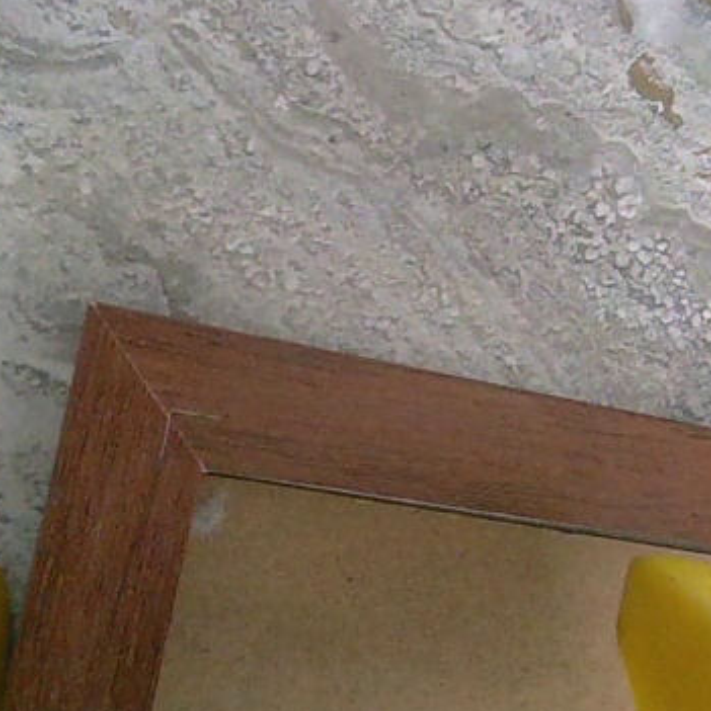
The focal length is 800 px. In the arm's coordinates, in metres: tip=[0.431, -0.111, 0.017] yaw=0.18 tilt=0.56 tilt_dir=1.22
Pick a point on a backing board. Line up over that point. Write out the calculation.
Backing board: at (418, 647)
Where the gripper would land: (314, 602)
Error right in the image ≈ 0.014 m
Error up in the image ≈ -0.008 m
Image right, in the arm's axes = (cos(yaw), sin(yaw)) = (cos(0.18), sin(0.18)) = (0.984, 0.179)
Image up, in the arm's axes = (-sin(yaw), cos(yaw)) = (-0.179, 0.984)
Move = error right * image right + error up * image up = 0.014 * (0.984, 0.179) + (-0.008) * (-0.179, 0.984) = (0.015, -0.005) m
Goal = tip + move = (0.431, -0.111) + (0.015, -0.005) = (0.446, -0.116) m
Length of the move = sqrt(0.015^2 + (-0.005)^2) = 0.016 m
Lined up before moving (within 0.02 m)? 0.016 < 0.02, so yes
